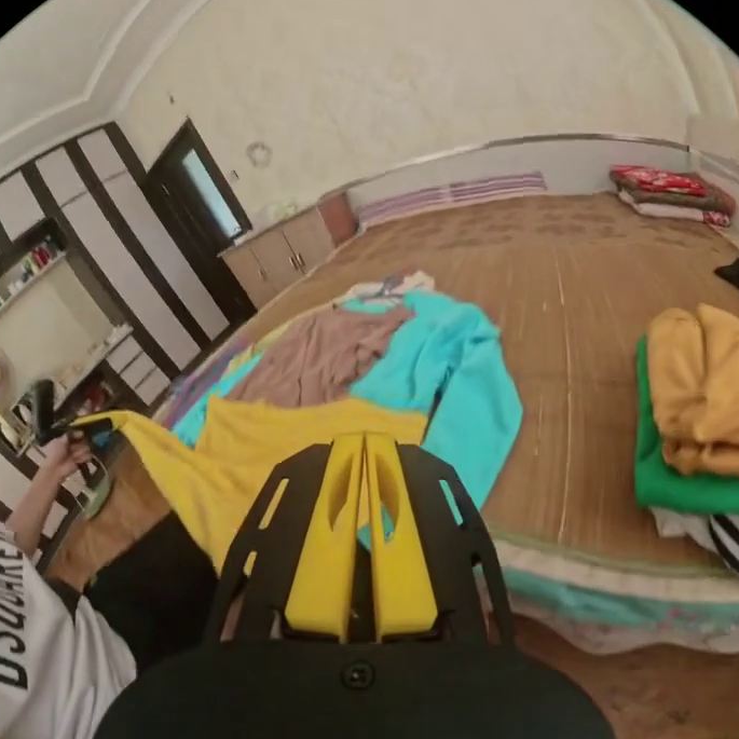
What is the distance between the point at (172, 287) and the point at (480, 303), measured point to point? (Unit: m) Just about 3.45 m.
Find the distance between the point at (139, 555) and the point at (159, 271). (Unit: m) Roughly 3.46 m in a straight line.
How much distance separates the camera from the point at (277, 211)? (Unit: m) Maybe 2.45 m.
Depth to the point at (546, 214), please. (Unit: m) Roughly 1.26 m.
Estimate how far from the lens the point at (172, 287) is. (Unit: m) That's 3.01 m.
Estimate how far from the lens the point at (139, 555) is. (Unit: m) 0.36 m.
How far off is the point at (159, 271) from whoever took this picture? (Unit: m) 2.86 m from the camera.
